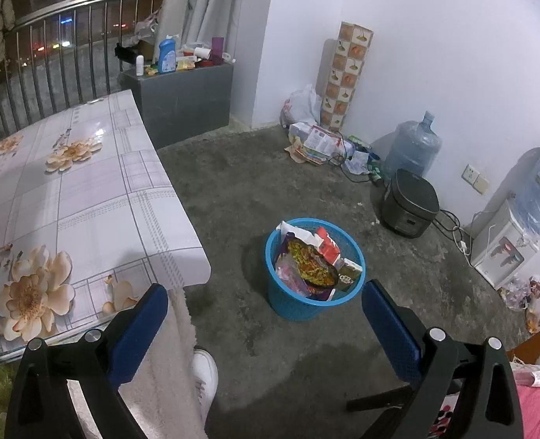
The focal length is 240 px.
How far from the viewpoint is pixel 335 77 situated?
1.264 meters

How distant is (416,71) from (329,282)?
50.71 inches

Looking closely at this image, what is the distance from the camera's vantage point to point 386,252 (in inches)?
36.25

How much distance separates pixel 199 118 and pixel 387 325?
1.373m

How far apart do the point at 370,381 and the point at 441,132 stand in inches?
50.63

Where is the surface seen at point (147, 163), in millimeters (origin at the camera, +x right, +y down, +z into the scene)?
(-175, -80, 308)

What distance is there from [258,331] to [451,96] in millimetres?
1449

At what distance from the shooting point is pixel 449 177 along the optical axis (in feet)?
3.711

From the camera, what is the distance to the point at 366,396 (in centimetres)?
53.4

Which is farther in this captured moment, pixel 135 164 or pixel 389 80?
pixel 389 80

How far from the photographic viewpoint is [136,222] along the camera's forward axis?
23.1cm

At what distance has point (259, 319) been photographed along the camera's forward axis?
67.1cm

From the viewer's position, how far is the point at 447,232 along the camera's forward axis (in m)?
1.092

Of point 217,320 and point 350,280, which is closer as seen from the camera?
point 350,280

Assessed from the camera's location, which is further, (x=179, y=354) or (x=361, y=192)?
(x=361, y=192)

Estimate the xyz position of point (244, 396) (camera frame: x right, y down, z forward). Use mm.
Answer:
(-63, 468, 512)

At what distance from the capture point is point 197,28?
1093mm

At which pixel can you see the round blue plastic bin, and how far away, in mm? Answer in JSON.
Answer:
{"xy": [314, 273], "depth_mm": 555}
